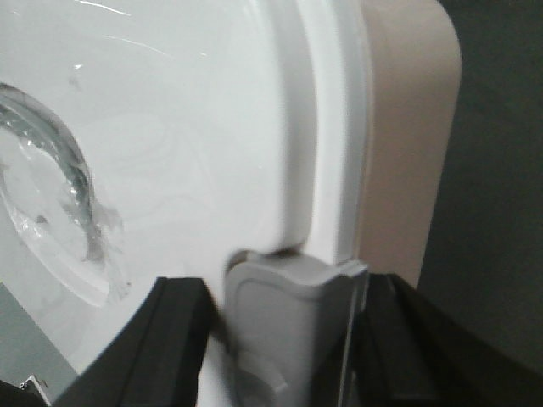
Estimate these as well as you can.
- Is the gap between the camera and the surface at (475, 318) smaller than 8.5 in?
- No.
- In this picture, how far from the camera is the surface at (400, 290)?
- Looking through the camera, the surface at (400, 290) is about 3.8 in away.
- how far past the surface at (366, 359) is the surface at (137, 268), depth-wise
- Behind the surface at (366, 359), at a greater camera distance, sits the surface at (137, 268), by 2.3 in.
- Give the depth of the surface at (395, 118) relative to the camera.
- The surface at (395, 118) has a depth from the camera of 3.4 in.
- I'd like the distance from the camera to the surface at (215, 203).
- The picture puts the surface at (215, 203) at a depth of 4.0 in.
